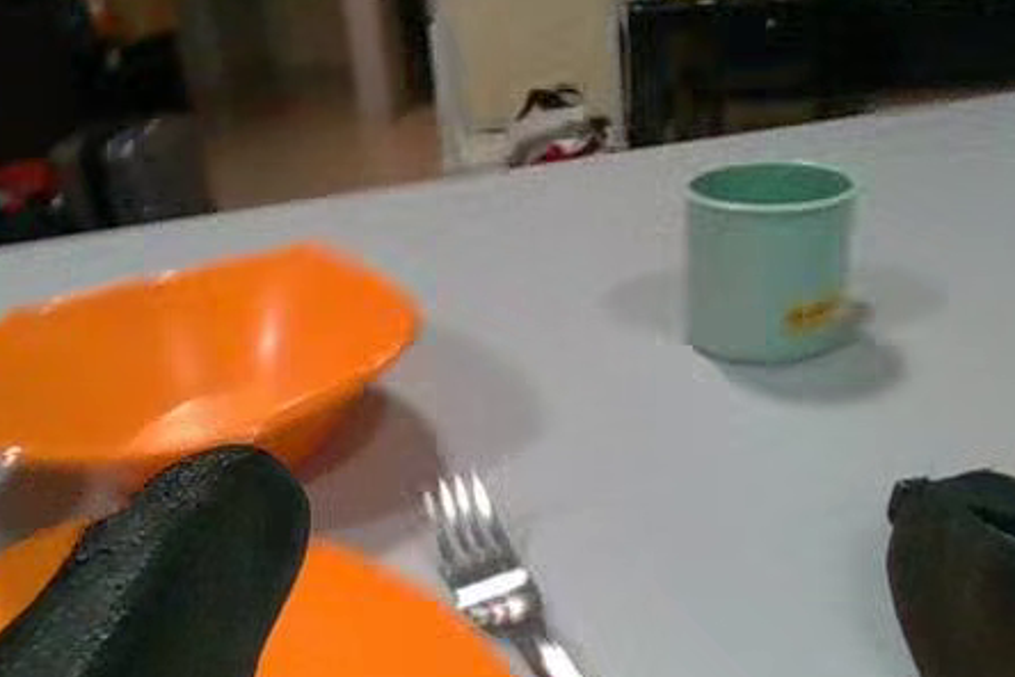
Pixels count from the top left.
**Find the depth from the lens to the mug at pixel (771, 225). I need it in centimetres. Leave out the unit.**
38

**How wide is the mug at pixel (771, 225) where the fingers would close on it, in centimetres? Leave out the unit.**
7

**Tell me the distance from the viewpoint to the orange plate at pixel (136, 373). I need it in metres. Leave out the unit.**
0.42

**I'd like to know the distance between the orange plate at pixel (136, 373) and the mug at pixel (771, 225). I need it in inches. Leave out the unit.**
11

